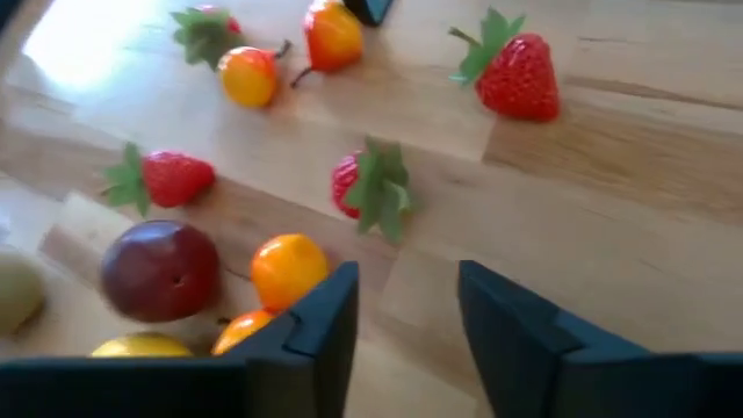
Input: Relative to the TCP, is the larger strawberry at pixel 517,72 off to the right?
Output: Yes
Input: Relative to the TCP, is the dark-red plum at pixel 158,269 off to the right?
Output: No
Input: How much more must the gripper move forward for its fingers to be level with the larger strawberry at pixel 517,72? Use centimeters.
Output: 5.6 centimeters
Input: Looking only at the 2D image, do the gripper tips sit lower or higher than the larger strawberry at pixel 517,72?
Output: Lower
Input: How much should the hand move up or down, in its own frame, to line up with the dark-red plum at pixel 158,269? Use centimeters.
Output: 2.2 centimeters down
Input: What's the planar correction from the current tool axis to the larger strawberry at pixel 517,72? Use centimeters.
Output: 4.1 centimeters to the right; 5.4 centimeters up
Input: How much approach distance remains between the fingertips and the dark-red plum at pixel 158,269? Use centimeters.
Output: 4.0 centimeters
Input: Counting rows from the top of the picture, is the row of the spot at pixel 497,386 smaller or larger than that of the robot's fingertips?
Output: Larger
